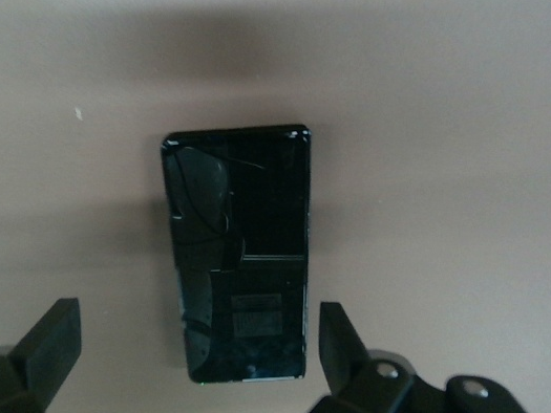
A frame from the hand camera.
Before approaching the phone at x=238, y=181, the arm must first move 15 mm right and 47 mm up.
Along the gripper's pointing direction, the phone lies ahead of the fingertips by 38 mm.
